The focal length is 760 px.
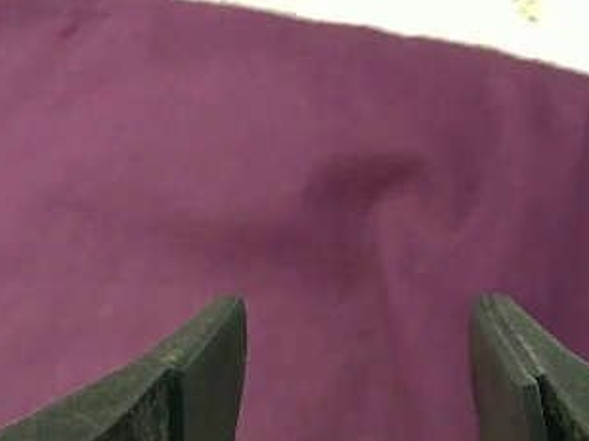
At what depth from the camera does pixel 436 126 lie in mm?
241

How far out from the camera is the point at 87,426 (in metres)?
0.09

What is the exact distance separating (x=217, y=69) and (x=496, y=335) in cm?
16.5

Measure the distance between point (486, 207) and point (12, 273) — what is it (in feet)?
0.55

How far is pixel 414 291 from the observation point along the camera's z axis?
248mm

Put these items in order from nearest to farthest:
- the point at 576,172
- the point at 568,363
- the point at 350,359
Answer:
the point at 568,363
the point at 576,172
the point at 350,359

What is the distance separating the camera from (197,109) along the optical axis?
25.8cm

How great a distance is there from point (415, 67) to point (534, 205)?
5.9 centimetres

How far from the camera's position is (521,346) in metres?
0.11

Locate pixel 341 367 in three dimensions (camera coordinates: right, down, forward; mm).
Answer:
(16, 50, 255)

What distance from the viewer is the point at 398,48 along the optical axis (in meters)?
0.24

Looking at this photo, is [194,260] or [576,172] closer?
[576,172]

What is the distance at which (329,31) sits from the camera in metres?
0.25

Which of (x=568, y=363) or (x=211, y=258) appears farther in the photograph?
(x=211, y=258)

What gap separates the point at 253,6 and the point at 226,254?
0.08m

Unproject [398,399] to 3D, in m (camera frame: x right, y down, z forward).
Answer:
(0.035, 0.061, 0.252)

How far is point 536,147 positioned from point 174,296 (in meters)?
0.13

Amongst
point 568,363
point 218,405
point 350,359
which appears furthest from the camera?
point 350,359

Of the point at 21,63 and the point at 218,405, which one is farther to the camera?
the point at 21,63

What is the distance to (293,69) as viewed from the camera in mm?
249

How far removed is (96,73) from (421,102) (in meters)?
0.11

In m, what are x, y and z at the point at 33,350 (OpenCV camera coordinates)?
(-0.091, 0.046, 0.280)

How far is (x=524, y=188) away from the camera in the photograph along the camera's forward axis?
0.24 metres
